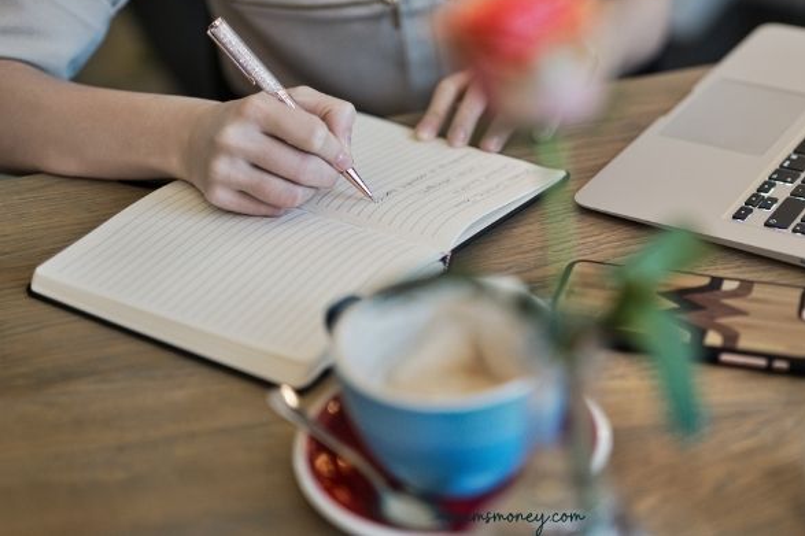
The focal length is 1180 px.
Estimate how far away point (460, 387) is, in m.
0.52
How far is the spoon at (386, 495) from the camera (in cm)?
55.8
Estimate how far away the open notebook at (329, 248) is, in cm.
74.6
